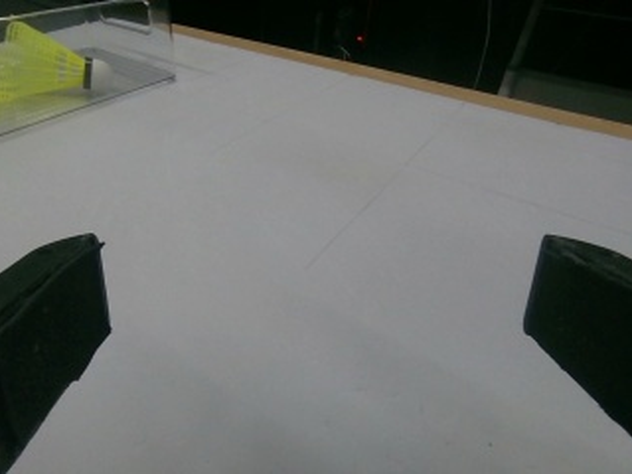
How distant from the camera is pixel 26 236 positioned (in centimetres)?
21.4

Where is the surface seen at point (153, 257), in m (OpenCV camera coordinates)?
(-0.082, 0.011, 0.211)

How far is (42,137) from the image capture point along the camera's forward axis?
29.9 centimetres

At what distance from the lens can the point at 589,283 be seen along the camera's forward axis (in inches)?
3.10

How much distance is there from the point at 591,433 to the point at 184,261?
18.1cm

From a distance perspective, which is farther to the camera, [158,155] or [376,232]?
[158,155]

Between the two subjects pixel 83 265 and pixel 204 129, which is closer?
pixel 83 265

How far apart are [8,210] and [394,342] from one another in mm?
220

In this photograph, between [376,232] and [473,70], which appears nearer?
[376,232]

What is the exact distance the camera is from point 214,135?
0.321 metres

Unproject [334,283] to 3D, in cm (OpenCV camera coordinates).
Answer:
(0.9, 2.2, 20.8)

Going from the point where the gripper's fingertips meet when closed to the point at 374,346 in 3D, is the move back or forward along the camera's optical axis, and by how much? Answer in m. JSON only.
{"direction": "forward", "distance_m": 0.069}

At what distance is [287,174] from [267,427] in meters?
0.173

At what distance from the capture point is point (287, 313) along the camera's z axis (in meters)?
0.191

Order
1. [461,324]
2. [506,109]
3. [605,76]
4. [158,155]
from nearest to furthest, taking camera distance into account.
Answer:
1. [461,324]
2. [158,155]
3. [506,109]
4. [605,76]

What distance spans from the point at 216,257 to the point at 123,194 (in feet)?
0.275

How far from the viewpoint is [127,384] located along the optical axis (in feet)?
0.510

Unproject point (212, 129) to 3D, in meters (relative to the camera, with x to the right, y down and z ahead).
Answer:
(-0.081, -0.084, 0.329)

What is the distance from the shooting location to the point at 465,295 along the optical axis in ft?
0.691

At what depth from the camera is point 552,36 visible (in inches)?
53.78

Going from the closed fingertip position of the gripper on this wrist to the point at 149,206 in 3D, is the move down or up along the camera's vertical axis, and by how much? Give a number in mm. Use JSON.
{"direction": "up", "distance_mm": 24}

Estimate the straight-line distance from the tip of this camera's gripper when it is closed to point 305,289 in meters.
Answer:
0.093

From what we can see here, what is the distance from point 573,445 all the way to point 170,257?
0.600 feet

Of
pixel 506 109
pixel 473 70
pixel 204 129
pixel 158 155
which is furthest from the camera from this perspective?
pixel 473 70

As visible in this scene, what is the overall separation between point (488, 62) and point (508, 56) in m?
0.064

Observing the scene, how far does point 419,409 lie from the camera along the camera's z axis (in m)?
0.161

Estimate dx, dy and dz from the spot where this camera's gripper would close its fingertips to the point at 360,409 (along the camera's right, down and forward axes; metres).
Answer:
(0.017, 0.057, 0.046)
